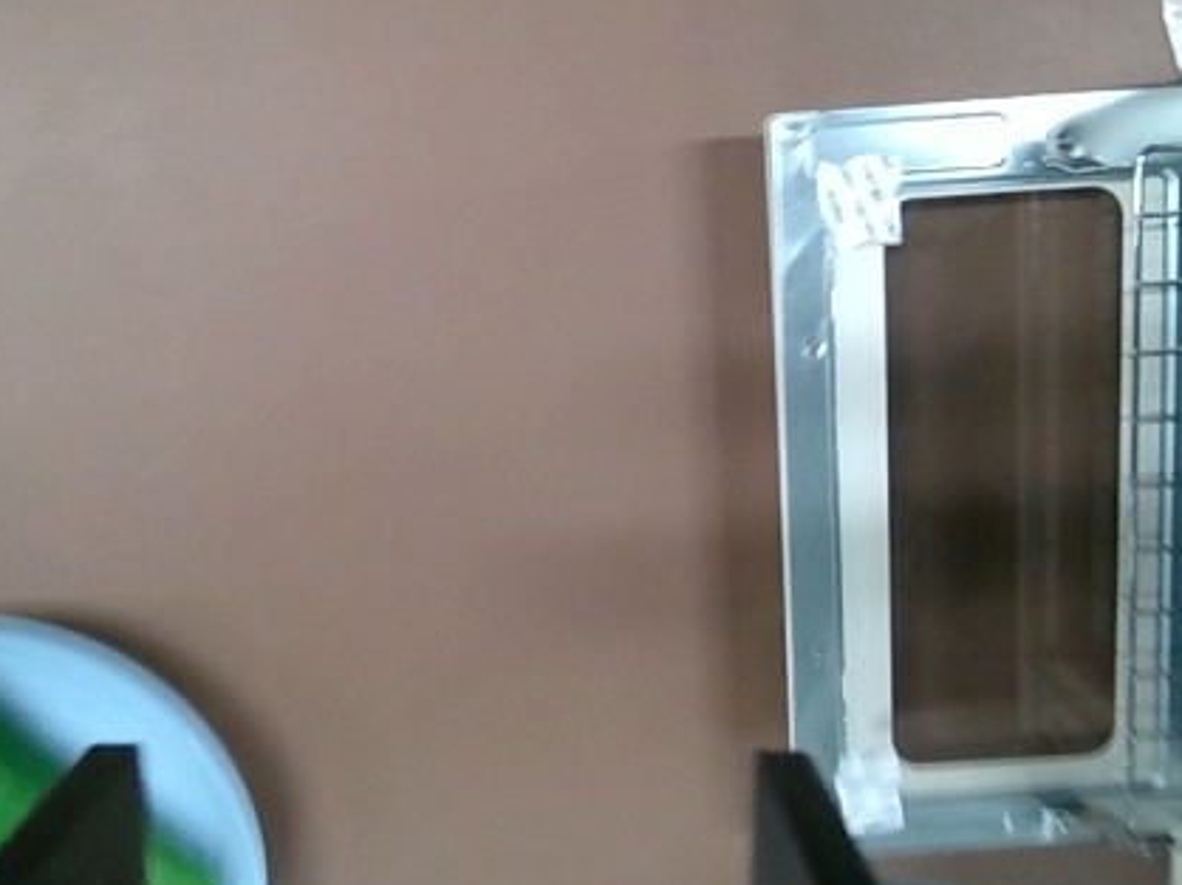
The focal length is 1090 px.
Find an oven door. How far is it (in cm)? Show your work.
Position in the image: (951, 470)
Edge pixels: (995, 99), (1027, 842)
Size in the image = √((1027 - 995)² + (842 - 99)²) = 744 px
True size ≈ 29.5 cm
Distance = focal length × true size / size in the image = 1090 × 29.5 / 744 = 43.2 cm
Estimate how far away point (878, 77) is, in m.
0.431
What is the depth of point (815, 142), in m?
0.411
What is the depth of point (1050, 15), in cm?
42.8
